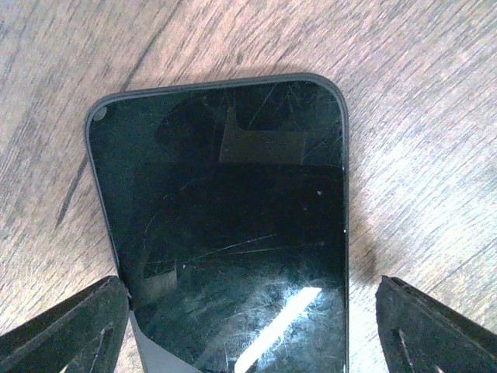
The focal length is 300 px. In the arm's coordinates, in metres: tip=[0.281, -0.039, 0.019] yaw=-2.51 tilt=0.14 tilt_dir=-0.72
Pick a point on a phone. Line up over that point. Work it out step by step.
Phone: at (221, 176)
Spot straight below the gripper: (252, 291)
Offset right in the picture ≈ -0.009 m
Offset up in the picture ≈ 0.038 m
Picture right, in the arm's axes = (cos(yaw), sin(yaw)) = (cos(-2.51), sin(-2.51)) = (-0.807, -0.590)
Picture up, in the arm's axes = (-sin(yaw), cos(yaw)) = (0.590, -0.807)
Move = offset right * picture right + offset up * picture up = -0.009 * (-0.807, -0.590) + 0.038 * (0.590, -0.807) = (0.030, -0.025) m
Goal = tip + move = (0.281, -0.039) + (0.030, -0.025) = (0.311, -0.064) m
Distance to move = sqrt(0.030^2 + (-0.025)^2) = 0.039 m
Lined up to begin with (within 0.02 m)? 0.039 >= 0.02, so no
